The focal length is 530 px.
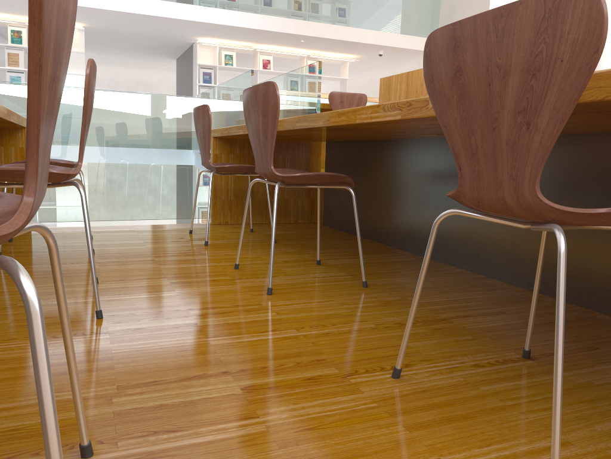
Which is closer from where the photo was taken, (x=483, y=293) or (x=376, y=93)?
(x=483, y=293)

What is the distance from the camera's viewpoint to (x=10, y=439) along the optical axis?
830mm

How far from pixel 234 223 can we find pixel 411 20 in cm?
705

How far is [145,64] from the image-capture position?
11571 mm

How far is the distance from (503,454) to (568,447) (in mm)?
119

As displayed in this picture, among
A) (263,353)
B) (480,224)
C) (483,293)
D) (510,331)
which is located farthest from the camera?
(480,224)

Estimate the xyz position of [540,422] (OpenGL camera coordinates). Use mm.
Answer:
(419, -343, -941)

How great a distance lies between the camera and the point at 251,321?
1461 mm

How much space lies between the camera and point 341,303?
1.67m

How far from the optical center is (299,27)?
825 centimetres

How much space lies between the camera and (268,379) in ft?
3.57

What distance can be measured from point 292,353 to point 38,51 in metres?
0.95

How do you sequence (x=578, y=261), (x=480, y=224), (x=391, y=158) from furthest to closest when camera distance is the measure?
(x=391, y=158) > (x=480, y=224) > (x=578, y=261)

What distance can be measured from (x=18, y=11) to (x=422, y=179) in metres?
7.25

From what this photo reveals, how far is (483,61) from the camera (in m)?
0.85

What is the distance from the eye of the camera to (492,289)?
192 centimetres

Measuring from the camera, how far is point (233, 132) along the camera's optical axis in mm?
2884

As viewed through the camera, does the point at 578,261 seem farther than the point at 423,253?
No

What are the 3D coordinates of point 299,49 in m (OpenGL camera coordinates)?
(-0.10, 3.20, -9.40)

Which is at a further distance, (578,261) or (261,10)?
(261,10)

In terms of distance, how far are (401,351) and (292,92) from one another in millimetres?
3320

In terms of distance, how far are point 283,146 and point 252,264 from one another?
4.88ft

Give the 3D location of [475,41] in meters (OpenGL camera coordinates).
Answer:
(0.28, 0.30, -0.86)
